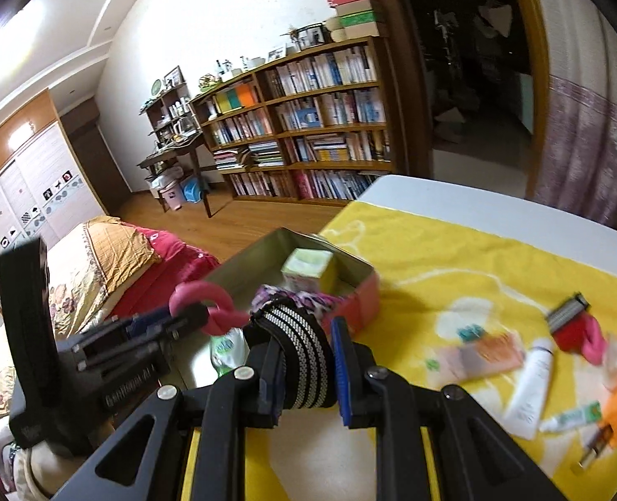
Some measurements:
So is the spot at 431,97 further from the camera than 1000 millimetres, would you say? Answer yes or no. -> Yes
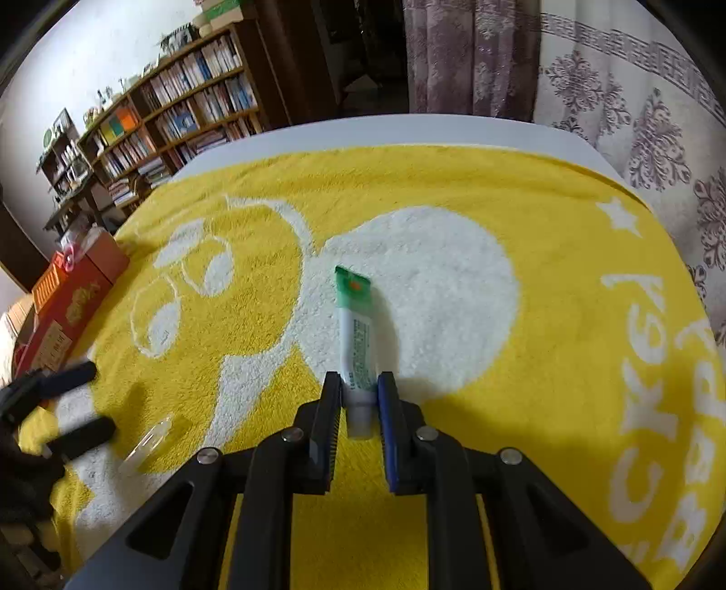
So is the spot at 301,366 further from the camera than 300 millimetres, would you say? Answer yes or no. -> No
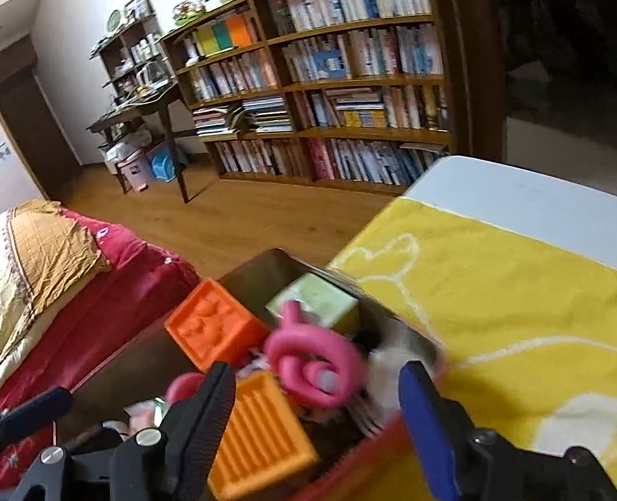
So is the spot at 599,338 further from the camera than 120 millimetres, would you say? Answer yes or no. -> Yes
